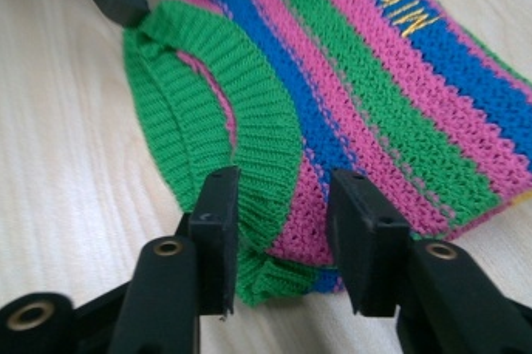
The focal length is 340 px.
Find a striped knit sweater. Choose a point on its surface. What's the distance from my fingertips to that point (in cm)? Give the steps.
Where the fingertips would meet: at (276, 188), depth: about 11.2 cm
Striped knit sweater: at (302, 79), depth: about 12.3 cm
Ahead = object depth - fingertip depth = 12.3 - 11.2 = 1.1 cm
Right of the fingertips: about 1.0 cm
Down from the fingertips: about -3.9 cm
Total distance = sqrt(ahead^2 + right^2 + down^2) = sqrt(1.1^2 + 1.0^2 + (-3.9)^2) = 4.2 cm
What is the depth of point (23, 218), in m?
0.129
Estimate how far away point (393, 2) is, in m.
0.127
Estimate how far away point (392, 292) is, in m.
0.071
